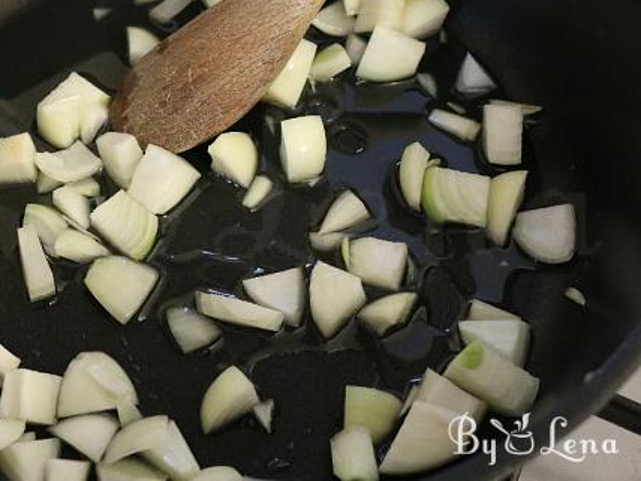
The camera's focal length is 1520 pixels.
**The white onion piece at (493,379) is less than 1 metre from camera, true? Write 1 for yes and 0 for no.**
1

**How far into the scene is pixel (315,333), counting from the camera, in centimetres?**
approximately 44.0 centimetres

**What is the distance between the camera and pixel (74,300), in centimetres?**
approximately 44.9 centimetres

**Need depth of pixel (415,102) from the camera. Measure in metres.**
approximately 0.483 metres

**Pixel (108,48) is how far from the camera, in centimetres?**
approximately 50.2 centimetres

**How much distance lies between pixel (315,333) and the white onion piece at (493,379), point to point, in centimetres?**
approximately 5.3 centimetres

